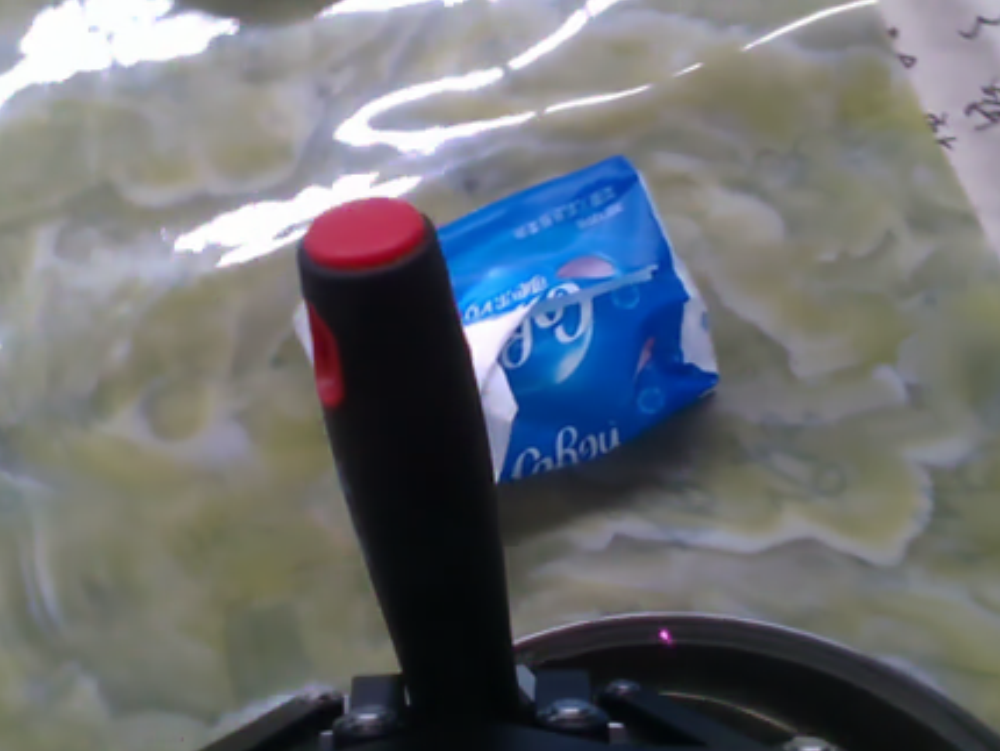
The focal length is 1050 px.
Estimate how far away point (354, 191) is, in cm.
45.4
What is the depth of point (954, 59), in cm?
43.8
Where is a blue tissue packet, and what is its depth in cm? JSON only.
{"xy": [566, 268], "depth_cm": 39.5}
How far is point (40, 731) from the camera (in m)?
0.417
